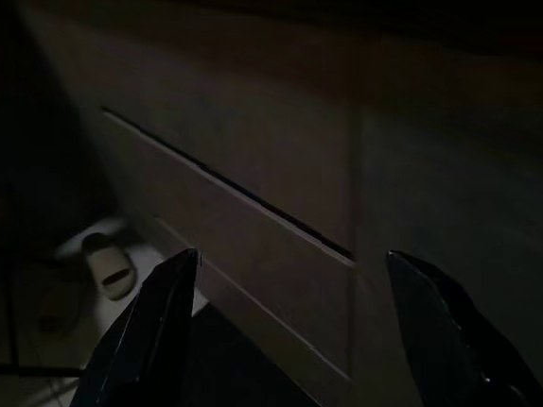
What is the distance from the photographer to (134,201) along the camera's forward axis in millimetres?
860

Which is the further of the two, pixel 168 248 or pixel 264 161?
pixel 168 248

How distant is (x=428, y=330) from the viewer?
0.09 m

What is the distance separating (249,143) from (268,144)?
0.03 m

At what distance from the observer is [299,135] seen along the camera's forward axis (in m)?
0.28

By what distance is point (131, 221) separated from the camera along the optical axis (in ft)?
3.45

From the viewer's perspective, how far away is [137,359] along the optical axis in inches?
2.69

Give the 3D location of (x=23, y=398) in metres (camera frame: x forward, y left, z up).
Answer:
(0.863, 0.566, -0.447)

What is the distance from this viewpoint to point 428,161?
0.689 ft

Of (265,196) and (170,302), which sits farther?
(265,196)

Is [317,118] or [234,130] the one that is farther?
[234,130]

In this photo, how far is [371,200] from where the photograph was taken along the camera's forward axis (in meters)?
0.26

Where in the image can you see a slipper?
(111, 262)

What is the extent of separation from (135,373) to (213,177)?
38.5cm

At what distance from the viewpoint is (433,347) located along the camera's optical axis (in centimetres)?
8.5

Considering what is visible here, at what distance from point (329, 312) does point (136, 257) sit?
33.58 inches

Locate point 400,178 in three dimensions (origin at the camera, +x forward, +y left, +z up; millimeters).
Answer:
(232, -77, 16)

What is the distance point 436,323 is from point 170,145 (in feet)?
1.47
